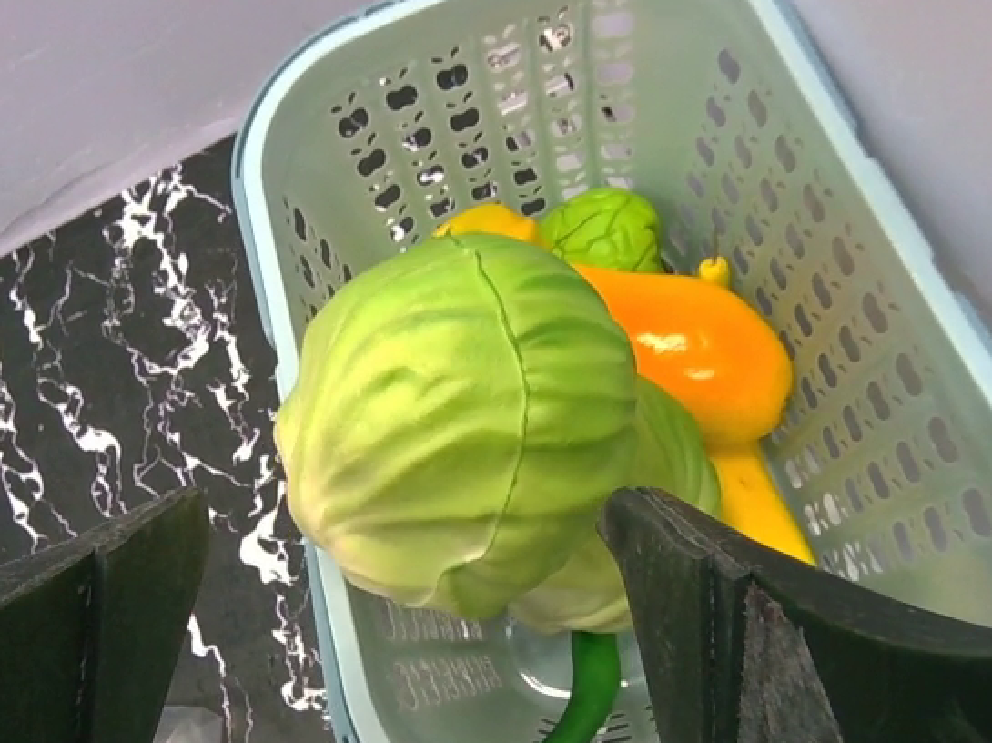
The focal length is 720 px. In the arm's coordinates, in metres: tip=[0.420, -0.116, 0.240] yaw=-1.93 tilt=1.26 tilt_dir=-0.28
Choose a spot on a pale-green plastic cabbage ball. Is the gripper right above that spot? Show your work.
Pale-green plastic cabbage ball: at (459, 423)
Going straight down, the gripper lands at: (419, 506)
Gap right in the picture ≈ 0.011 m
Gap up in the picture ≈ 0.015 m
Picture right, in the arm's axes = (cos(yaw), sin(yaw)) = (cos(-1.93), sin(-1.93)) = (-0.352, -0.936)
Picture up, in the arm's axes = (-sin(yaw), cos(yaw)) = (0.936, -0.352)
Move = gap right × picture right + gap up × picture up = 0.011 × (-0.352, -0.936) + 0.015 × (0.936, -0.352) = (0.010, -0.016) m
Target = tip + move = (0.420, -0.116) + (0.010, -0.016) = (0.430, -0.132) m
Distance to move = √(0.010² + (-0.016)²) = 0.019 m
Lined up (within 0.02 m)? 0.019 < 0.02, so yes
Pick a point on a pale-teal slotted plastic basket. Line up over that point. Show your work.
Pale-teal slotted plastic basket: at (890, 341)
Going straight down, the gripper lands at: (419, 506)
Gap right in the picture ≈ 0.130 m
Gap up in the picture ≈ 0.062 m
Picture right, in the arm's axes = (cos(yaw), sin(yaw)) = (cos(-1.93), sin(-1.93)) = (-0.352, -0.936)
Picture up, in the arm's axes = (-sin(yaw), cos(yaw)) = (0.936, -0.352)
Move = gap right × picture right + gap up × picture up = 0.130 × (-0.352, -0.936) + 0.062 × (0.936, -0.352) = (0.012, -0.144) m
Target = tip + move = (0.420, -0.116) + (0.012, -0.144) = (0.432, -0.260) m
Distance to move = √(0.012² + (-0.144)²) = 0.144 m
Lined up to begin with (within 0.02 m)? 0.144 ≥ 0.02, so no
